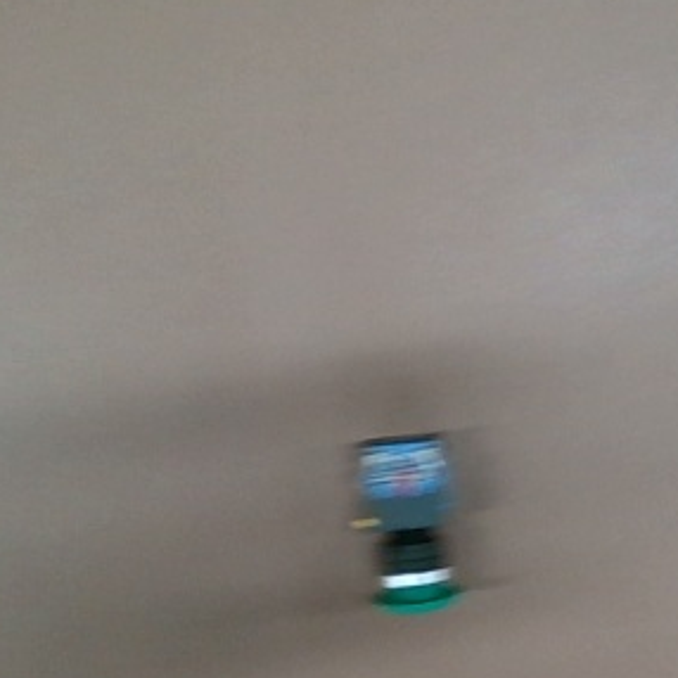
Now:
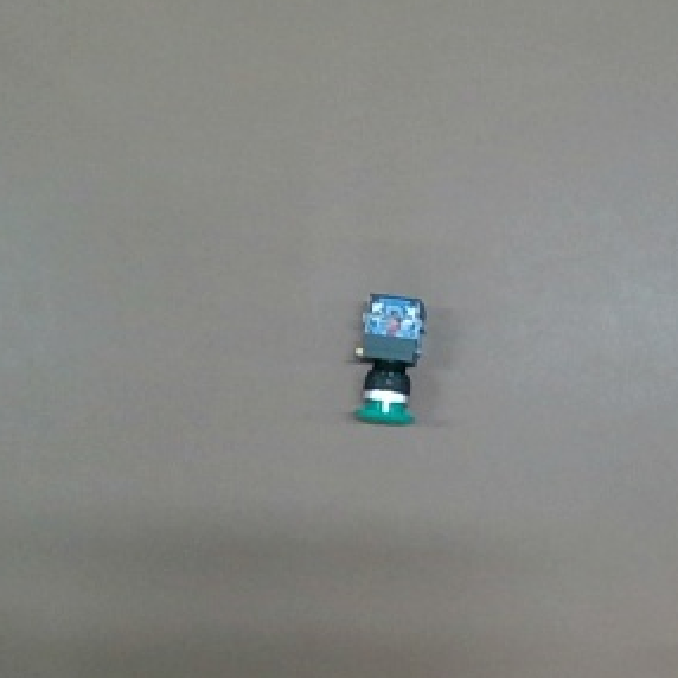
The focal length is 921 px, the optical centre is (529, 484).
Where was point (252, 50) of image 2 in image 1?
[113, 120]
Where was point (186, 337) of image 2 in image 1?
[125, 537]
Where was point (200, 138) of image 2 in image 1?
[73, 262]
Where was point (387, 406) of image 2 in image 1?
[418, 589]
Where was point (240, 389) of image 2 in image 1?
[215, 590]
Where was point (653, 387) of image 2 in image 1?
out of view
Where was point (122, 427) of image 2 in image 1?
[72, 668]
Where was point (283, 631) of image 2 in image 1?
out of view
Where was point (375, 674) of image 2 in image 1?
out of view
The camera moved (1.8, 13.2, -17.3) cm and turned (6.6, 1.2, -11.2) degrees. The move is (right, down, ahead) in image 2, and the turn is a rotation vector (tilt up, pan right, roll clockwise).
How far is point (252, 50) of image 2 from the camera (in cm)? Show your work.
In image 1: (113, 120)
Lens distortion: small
With the camera's turn undone = (113, 120) rotated by (-6.6, -1.2, 11.2) degrees = (174, 163)
Disparity in y = 163 - 50 = 113 px
Pixels from centre = 163 - 484 = -321 px
Depth = (focal length * move down - pixels from centre * move ahead) / disparity = (921 * 13.2 - (-321) * (-17.3)) / 113 = (12157.2 - 5553.3) / 113 = 6603.9 / 113 = 58.4 cm
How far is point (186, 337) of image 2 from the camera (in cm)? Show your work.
In image 1: (125, 537)
Lens distortion: small
With the camera's turn undone = (125, 537) rotated by (-6.6, -1.2, 11.2) degrees = (85, 562)
Disparity in y = 562 - 337 = 225 px
Pixels from centre = 562 - 484 = 78 px
Depth = (focal length * move down - pixels from centre * move ahead) / disparity = (921 * 13.2 - 78 * (-17.3)) / 225 = (12157.2 - (-1349.4)) / 225 = 13506.6 / 225 = 60.0 cm
